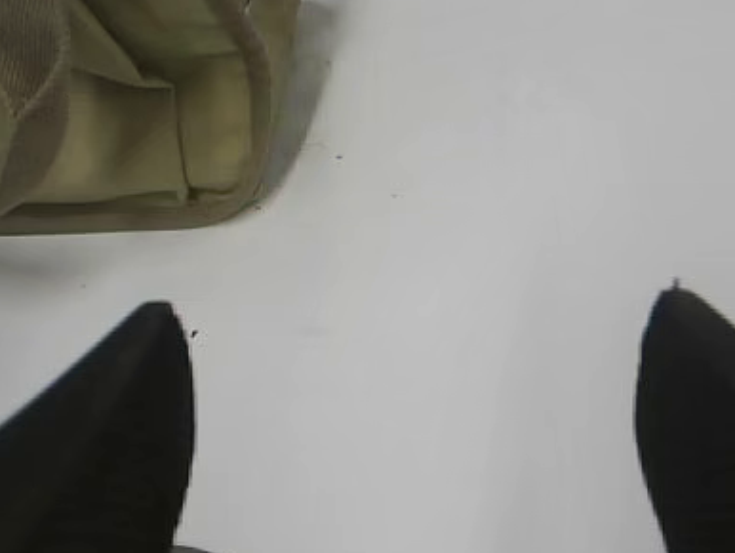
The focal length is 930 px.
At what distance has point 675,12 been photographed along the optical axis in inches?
17.72

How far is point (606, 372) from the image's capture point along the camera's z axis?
0.36 meters

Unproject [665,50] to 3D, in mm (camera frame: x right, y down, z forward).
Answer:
(144, -109, 438)

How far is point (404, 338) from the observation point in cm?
38.6

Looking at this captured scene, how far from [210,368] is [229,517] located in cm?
6.2

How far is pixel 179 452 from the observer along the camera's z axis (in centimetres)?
11.9

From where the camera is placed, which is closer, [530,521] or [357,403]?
[530,521]

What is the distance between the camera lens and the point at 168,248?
43.2cm

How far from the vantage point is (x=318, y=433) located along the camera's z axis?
37.2 cm

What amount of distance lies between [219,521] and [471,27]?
0.27 meters

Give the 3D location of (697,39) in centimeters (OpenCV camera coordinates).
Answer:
(16.1, -11.5, 43.9)

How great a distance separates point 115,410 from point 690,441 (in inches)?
2.38

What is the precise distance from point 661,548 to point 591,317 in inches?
3.55

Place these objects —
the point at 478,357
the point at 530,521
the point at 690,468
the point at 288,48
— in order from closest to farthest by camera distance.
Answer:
the point at 690,468, the point at 530,521, the point at 478,357, the point at 288,48

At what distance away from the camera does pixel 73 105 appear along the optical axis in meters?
0.39

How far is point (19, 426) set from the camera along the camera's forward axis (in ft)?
0.30

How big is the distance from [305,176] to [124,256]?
8.9 cm

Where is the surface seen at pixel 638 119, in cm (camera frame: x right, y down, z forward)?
(12.5, -7.2, 42.1)

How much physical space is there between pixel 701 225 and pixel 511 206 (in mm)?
81

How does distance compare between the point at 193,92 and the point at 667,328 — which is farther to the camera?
the point at 193,92

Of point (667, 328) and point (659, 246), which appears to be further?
point (659, 246)

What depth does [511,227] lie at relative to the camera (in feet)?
1.32

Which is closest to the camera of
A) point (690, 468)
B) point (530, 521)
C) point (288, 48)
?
point (690, 468)
